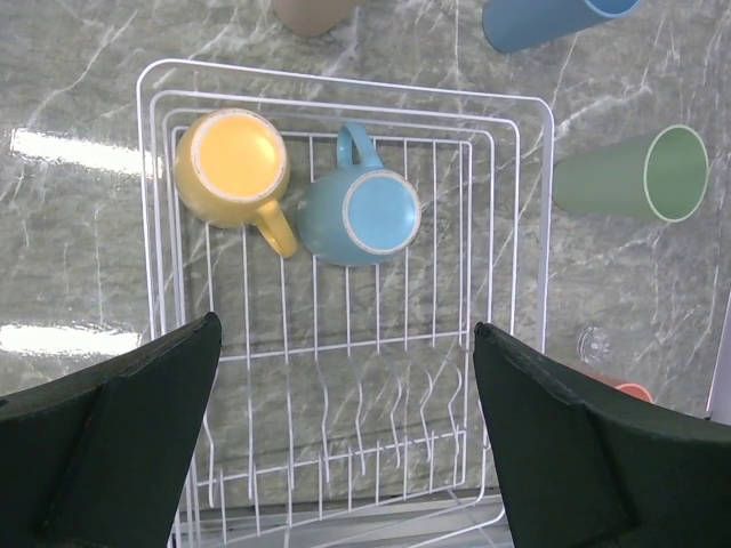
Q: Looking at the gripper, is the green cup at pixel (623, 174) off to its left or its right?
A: Right, that's it.
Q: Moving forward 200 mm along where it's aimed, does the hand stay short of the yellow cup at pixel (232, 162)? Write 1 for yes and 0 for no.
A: 0
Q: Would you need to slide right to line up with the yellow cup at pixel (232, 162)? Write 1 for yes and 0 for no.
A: 0
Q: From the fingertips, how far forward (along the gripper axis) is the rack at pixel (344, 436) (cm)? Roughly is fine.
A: Still 8 cm.
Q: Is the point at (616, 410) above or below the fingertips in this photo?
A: In the photo, the point at (616, 410) is below the fingertips.
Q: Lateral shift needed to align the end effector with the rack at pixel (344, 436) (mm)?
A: From here, 15 mm left.
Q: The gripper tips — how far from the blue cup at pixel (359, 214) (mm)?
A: Roughly 161 mm.
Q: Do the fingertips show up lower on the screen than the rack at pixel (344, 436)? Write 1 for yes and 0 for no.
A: 0.
